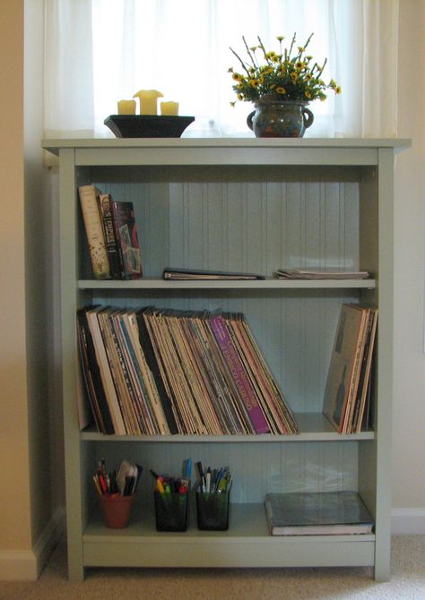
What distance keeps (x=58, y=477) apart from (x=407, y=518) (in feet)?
3.44

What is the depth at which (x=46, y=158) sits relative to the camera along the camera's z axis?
5.75ft

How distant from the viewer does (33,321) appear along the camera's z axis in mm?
1654

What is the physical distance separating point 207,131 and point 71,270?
1.89 feet

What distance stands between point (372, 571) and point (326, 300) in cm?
73

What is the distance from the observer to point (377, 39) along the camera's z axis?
173 cm

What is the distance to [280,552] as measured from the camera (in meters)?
1.59

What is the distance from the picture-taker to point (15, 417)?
161 cm

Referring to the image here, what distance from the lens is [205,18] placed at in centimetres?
175

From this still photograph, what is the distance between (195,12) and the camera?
1.75 m

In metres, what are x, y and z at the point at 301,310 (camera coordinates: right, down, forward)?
(0.26, 0.03, 1.79)

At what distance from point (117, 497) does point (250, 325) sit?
592mm

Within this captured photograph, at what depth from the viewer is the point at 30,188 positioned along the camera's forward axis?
1.62 m

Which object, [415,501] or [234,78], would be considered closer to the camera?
[234,78]

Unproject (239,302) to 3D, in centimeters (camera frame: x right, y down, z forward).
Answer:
(8, 1, 179)

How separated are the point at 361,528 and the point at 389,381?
1.27ft

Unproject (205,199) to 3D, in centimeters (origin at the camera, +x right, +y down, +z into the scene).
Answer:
(-2, -29, 177)

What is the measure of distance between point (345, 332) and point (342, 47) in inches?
31.8

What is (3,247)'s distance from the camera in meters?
1.59

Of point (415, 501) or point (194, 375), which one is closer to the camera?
point (194, 375)

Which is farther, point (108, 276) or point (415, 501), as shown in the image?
point (415, 501)
